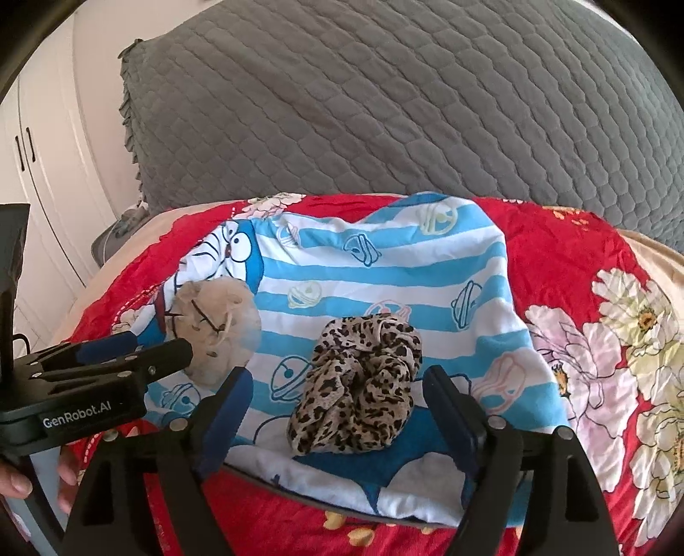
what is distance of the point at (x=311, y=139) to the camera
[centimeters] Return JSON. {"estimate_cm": 42.5}
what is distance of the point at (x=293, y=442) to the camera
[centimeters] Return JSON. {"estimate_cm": 12.2}
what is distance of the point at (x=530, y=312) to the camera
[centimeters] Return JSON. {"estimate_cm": 17.6}
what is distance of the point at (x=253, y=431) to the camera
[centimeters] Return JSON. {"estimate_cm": 15.8}
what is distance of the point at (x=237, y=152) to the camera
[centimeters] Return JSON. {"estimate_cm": 46.8}
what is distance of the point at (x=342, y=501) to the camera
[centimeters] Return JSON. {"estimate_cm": 9.1}
